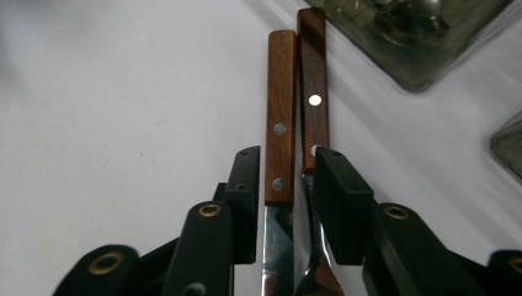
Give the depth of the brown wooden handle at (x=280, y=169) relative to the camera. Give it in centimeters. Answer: About 10.9 centimeters.
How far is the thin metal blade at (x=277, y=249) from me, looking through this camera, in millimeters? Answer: 95 millimeters from the camera.
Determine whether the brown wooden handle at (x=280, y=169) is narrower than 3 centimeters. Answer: Yes
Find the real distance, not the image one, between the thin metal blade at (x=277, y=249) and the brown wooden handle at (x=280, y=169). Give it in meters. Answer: Roughly 0.031 meters in a straight line.
